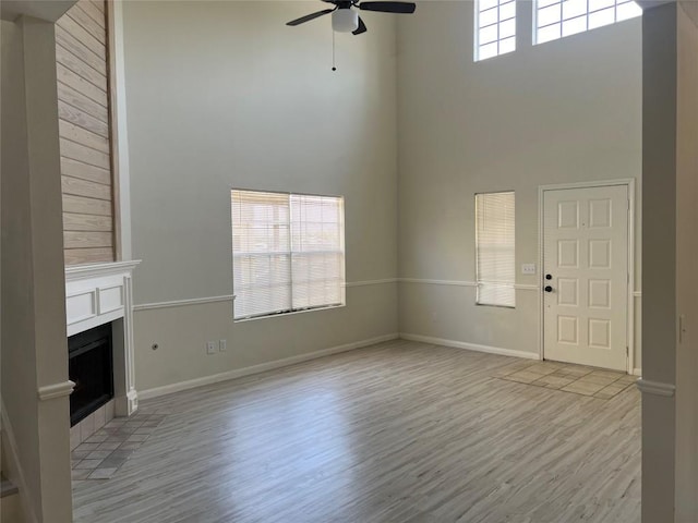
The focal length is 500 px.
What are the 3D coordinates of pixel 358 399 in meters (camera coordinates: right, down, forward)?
(0.09, 1.33, 4.86)

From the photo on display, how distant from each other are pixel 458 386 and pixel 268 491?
2733mm

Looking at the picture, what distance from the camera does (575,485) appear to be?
10.2 feet

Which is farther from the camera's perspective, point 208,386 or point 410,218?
point 410,218

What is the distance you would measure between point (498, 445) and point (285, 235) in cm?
351

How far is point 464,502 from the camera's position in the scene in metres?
2.91

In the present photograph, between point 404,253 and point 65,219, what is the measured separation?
497 cm

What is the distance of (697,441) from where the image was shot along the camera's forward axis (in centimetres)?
246

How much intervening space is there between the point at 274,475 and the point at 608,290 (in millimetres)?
4360

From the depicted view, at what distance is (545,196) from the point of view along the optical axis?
6145 mm

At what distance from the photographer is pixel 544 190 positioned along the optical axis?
20.2 ft

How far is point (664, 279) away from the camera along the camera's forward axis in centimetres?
213

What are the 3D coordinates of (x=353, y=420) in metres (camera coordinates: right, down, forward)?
(0.04, 1.36, 4.29)

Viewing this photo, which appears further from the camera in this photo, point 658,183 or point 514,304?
point 514,304

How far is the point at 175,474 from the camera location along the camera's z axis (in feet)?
10.9

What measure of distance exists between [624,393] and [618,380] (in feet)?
1.54

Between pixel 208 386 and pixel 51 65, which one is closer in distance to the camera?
pixel 51 65

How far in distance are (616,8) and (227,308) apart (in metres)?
5.50

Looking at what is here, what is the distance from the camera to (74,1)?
6.61 feet

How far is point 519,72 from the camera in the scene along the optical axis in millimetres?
6332

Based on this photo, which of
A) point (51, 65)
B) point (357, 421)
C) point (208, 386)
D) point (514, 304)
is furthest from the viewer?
point (514, 304)

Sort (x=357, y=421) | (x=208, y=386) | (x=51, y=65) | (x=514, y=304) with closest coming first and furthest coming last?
1. (x=51, y=65)
2. (x=357, y=421)
3. (x=208, y=386)
4. (x=514, y=304)

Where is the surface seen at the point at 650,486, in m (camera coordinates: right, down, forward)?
(1.31, 0.98, 2.18)
